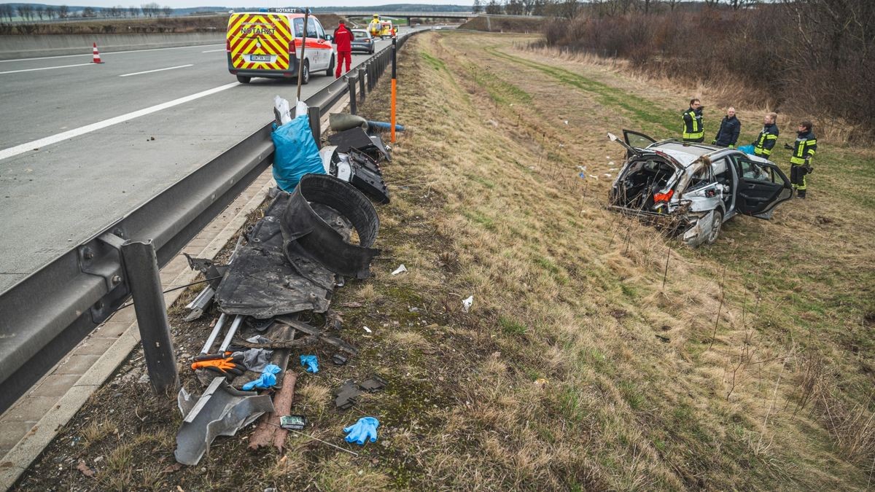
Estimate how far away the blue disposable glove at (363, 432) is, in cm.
302.0
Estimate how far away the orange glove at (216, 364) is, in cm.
320.3
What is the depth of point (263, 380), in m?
3.17
